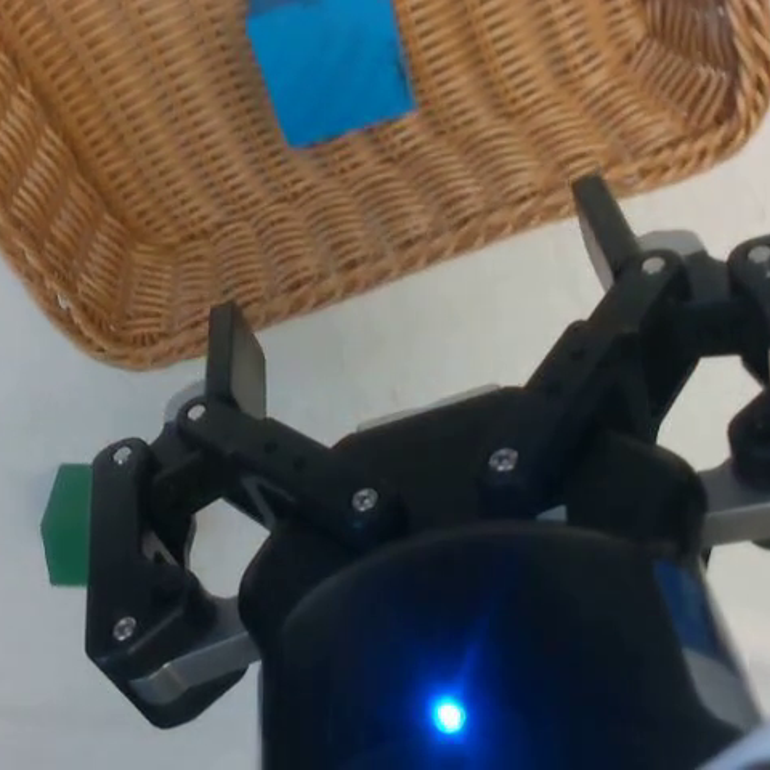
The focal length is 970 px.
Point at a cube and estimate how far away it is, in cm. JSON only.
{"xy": [329, 69], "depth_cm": 34.9}
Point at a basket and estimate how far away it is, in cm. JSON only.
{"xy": [63, 193], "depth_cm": 42.2}
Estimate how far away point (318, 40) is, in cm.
34.3
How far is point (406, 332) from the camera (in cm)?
49.4
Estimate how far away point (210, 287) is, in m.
0.434
